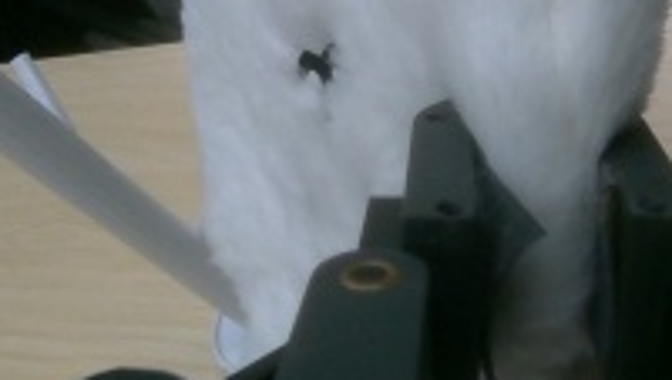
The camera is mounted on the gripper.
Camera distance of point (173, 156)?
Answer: It's roughly 50.1 cm from the lens.
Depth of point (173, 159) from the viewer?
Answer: Roughly 49.9 cm from the viewpoint.
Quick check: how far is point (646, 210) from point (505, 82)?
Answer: 2.4 cm or so.
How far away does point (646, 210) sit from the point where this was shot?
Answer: 7.3 cm.
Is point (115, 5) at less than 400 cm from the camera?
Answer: Yep.
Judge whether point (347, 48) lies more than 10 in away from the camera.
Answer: Nope.
